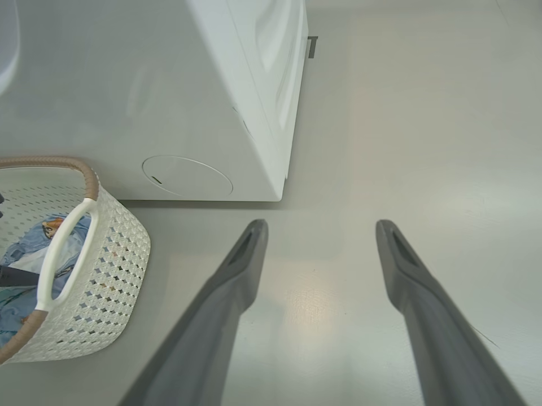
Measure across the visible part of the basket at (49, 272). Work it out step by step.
Actual size: about 22.3 cm
Edge pixels: (49, 157), (49, 360)
Apparent size = 360 - 157 = 203 px
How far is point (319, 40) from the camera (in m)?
0.622
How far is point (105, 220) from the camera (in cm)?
30.1
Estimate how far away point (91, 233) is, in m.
0.278
